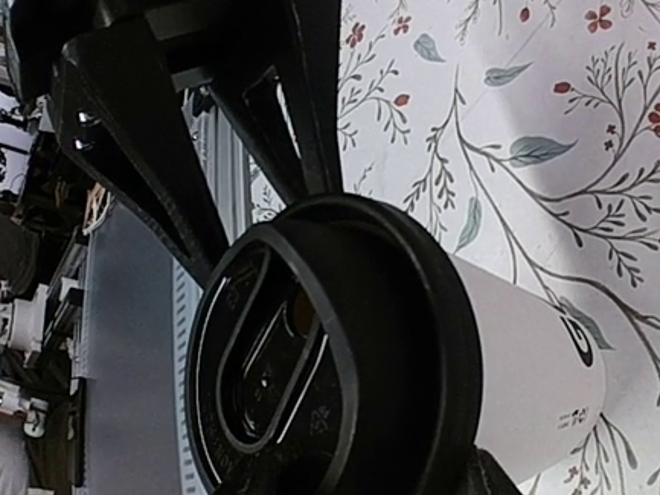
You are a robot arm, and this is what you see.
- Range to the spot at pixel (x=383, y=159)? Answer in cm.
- It's roughly 27.9 centimeters from the lens.
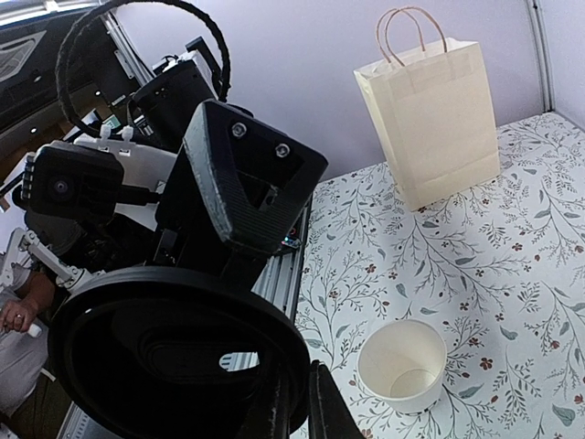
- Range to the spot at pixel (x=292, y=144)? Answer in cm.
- It's roughly 13.7 centimeters from the lens.
